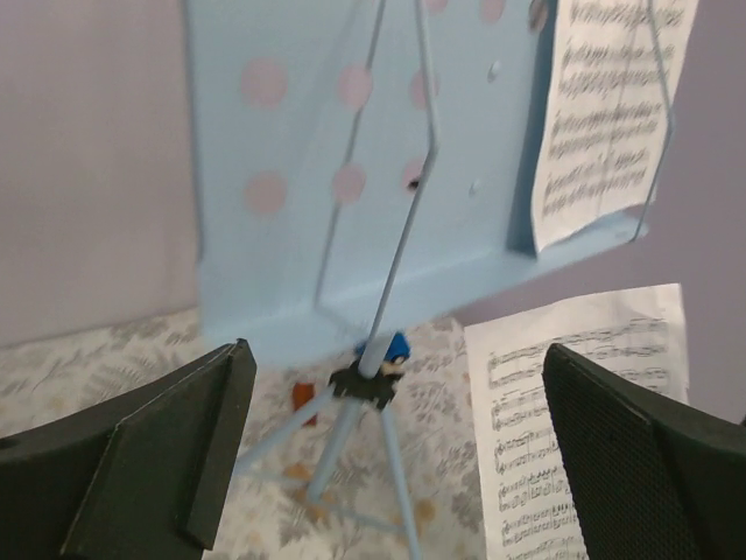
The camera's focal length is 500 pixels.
If the robot picked up the page at (607, 117), it would carry it to the tripod at (360, 384) by moving it to the left in the frame.
The tripod at (360, 384) is the target; the vertical direction the page at (607, 117) needs to travel in the image is down.
